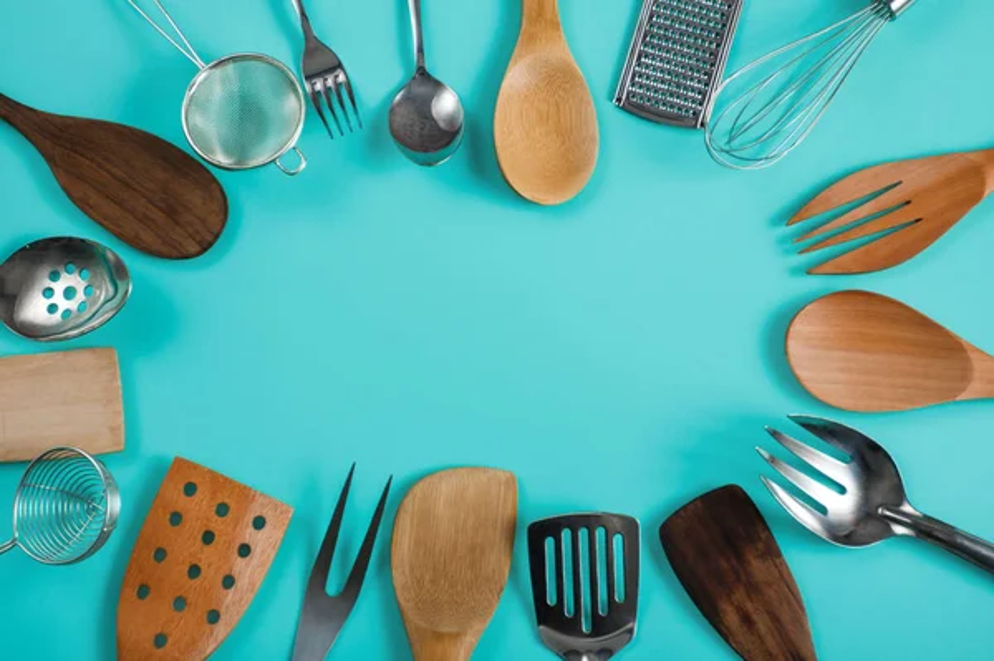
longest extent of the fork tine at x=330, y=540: 7.1 cm
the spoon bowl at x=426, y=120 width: 4.2 cm
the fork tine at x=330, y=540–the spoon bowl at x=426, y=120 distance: 23.8 cm
